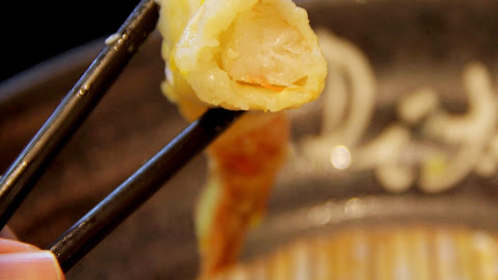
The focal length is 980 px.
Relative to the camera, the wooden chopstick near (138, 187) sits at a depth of 8.1 inches.
